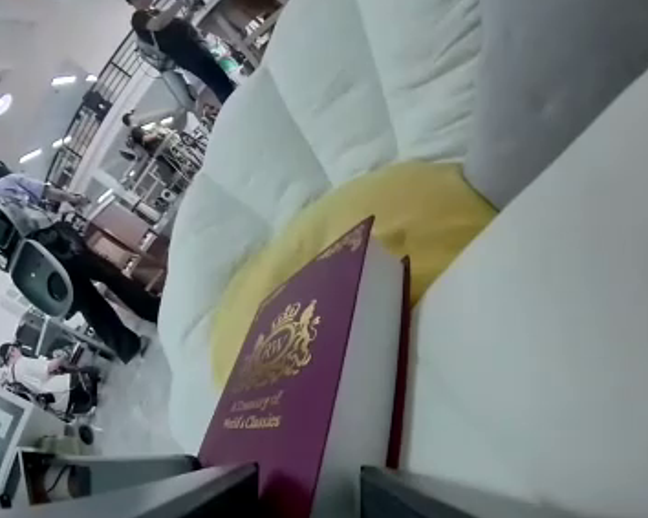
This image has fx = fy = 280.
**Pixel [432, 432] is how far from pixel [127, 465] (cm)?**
20.0 cm

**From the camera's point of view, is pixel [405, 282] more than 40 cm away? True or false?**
False

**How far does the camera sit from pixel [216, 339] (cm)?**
38.1 cm

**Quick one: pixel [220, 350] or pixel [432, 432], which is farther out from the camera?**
Pixel [220, 350]

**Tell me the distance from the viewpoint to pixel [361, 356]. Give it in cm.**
11.2 cm

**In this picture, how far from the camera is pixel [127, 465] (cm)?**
13.0 cm

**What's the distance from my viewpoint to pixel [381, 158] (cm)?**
41.9 cm

